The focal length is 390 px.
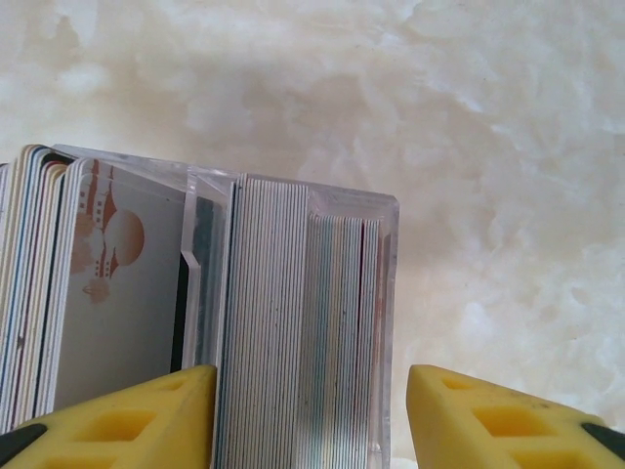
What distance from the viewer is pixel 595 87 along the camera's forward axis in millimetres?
213

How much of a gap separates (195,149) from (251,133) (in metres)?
0.025

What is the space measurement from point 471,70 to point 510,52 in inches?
1.10

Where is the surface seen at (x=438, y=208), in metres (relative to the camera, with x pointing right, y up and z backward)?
(0.061, 0.015, -0.185)

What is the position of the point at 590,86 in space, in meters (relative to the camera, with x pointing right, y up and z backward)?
(0.155, 0.085, -0.213)

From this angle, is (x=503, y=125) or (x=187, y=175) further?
(x=503, y=125)

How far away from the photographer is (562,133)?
20.5cm

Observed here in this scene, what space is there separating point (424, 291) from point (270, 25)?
5.55 inches

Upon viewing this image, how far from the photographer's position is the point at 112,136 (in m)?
0.155

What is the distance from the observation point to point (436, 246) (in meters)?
0.183

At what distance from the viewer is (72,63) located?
0.505ft

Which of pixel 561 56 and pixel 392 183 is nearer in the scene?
pixel 392 183

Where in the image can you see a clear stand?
[390,293]

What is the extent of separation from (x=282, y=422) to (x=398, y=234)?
11.8cm

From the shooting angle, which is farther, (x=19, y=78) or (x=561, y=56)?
(x=561, y=56)

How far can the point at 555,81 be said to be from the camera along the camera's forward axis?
20.7cm

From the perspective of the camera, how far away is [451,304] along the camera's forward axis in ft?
0.596

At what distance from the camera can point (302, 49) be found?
0.176m
